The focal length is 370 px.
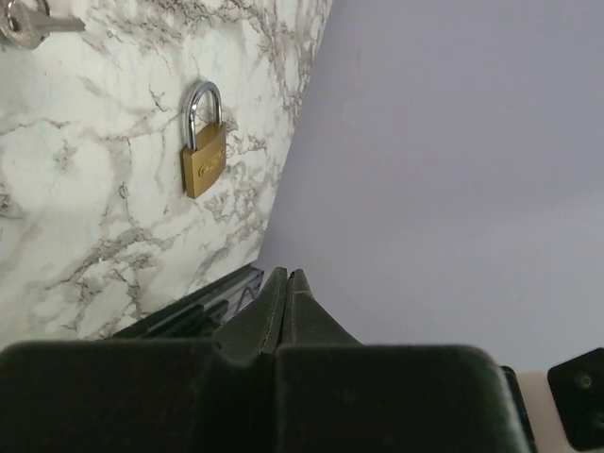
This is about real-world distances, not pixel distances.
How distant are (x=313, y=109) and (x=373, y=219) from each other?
254 mm

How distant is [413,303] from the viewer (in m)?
0.75

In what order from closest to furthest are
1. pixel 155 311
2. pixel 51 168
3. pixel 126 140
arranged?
pixel 51 168 → pixel 126 140 → pixel 155 311

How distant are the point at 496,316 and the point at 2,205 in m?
0.79

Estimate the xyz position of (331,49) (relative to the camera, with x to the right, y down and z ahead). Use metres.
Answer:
(0.055, -0.365, 0.740)

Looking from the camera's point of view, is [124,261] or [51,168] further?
[124,261]

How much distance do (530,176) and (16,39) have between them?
0.78m

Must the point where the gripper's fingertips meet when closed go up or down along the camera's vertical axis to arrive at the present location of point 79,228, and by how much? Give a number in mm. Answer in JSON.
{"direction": "up", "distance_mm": 20}

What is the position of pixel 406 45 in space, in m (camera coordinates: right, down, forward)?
(0.200, -0.364, 0.720)

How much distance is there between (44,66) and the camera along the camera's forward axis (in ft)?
0.57

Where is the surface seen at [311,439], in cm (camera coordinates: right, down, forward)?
(0.1, 1.6, 2.9)

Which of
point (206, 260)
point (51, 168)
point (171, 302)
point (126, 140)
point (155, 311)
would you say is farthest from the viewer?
point (206, 260)

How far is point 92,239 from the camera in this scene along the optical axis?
246 mm

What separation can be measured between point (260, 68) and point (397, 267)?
0.48 metres

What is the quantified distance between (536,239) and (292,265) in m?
0.48

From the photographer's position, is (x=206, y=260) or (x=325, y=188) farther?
(x=325, y=188)

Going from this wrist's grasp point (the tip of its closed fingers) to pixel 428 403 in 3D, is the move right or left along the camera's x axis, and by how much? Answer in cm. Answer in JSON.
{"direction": "right", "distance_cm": 1.7}

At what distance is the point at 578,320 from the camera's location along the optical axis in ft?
2.32

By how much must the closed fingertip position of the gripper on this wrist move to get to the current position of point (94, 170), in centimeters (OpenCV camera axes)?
(-12.4, -5.6, 7.9)

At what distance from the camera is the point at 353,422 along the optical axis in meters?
0.03

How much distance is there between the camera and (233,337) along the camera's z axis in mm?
81

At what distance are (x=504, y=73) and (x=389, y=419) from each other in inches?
32.58

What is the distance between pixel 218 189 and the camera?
1.426ft

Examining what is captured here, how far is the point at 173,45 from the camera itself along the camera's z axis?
0.27m

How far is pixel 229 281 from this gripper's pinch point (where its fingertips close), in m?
0.48

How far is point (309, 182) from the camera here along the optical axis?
76.6 cm

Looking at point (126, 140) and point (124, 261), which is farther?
point (124, 261)
